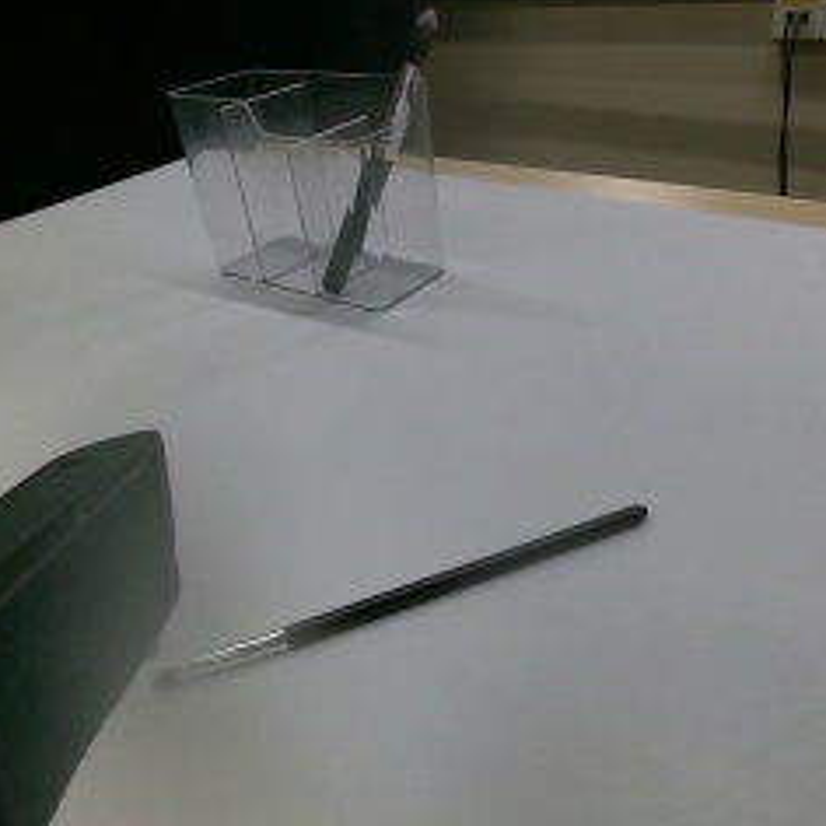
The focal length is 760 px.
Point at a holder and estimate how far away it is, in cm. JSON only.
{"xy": [299, 141], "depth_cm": 34.6}
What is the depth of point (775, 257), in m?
0.392
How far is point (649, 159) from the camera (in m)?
1.560
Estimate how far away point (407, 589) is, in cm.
21.9
